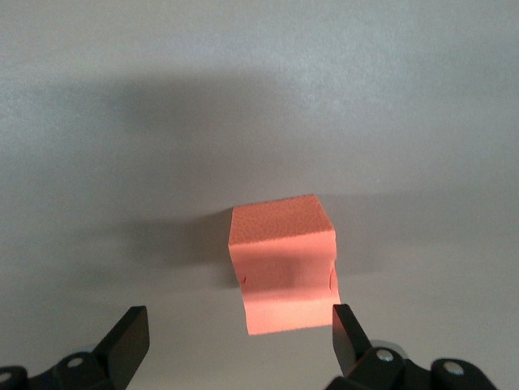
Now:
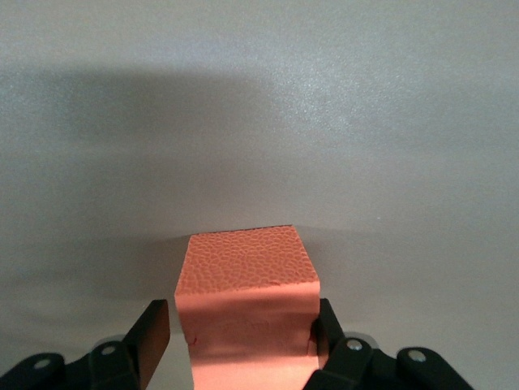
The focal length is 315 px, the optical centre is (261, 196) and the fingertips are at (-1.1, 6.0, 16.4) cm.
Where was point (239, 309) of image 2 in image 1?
[275, 254]
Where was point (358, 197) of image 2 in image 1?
[357, 165]
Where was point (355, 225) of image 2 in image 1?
[358, 189]
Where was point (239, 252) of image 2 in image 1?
[273, 216]
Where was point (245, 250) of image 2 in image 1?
[277, 214]
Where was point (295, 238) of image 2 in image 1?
[316, 203]
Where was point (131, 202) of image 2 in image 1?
[179, 187]
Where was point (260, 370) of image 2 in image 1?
[295, 302]
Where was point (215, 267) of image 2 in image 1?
[255, 227]
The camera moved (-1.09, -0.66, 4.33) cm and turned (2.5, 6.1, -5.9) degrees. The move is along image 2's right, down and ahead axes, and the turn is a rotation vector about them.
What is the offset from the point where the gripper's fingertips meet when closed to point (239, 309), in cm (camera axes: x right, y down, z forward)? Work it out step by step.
In image 1: (275, 254)
Lens distortion: small
Without the rotation = (275, 254) rotated by (-2.5, -6.1, 5.9) degrees = (235, 268)
Disparity in y = 268 - 309 = -41 px
Pixels from centre = 268 - 196 = 72 px
Depth = (focal length × move down - pixels from centre × move ahead) / disparity = (315 × (-0.66) - 72 × 4.33) / (-41) = (-207.9 - 311.76) / (-41) = -519.66 / (-41) = 12.7 cm
Right of the camera = (x - centre x) × depth / focal length = (239 - 261) × 12.7 / 315 = -0.9 cm
Down from the camera = (y - centre y) × depth / focal length = (309 - 196) × 12.7 / 315 = 4.6 cm
From the fingertips = (right, down, depth) - fingertips = (-0.9, 4.6, 12.7) - (-1.1, 6.0, 16.4) = (0.2, -1.4, -3.7) cm
Between the fingers? maybe
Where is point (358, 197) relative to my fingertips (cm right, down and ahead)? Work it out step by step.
In image 1: (357, 165)
Lens distortion: small
Without the rotation = (357, 165) rotated by (-2.5, -6.1, 5.9) degrees = (323, 187)
Disparity in x = 323 - 358 = -35 px
Pixels from centre = 323 - 261 = 62 px
Depth = (focal length × move right - pixels from centre × move ahead) / disparity = (315 × (-1.09) - 62 × 4.33) / (-35) = (-343.35 - 268.46) / (-35) = -611.81 / (-35) = 17.5 cm
Right of the camera = (x - centre x) × depth / focal length = (358 - 261) × 17.5 / 315 = 5.4 cm
Down from the camera = (y - centre y) × depth / focal length = (197 - 196) × 17.5 / 315 = 0.1 cm
From the fingertips = (right, down, depth) - fingertips = (5.4, 0.1, 17.5) - (-1.1, 6.0, 16.4) = (6.5, -5.9, 1.1) cm
Between the fingers? no
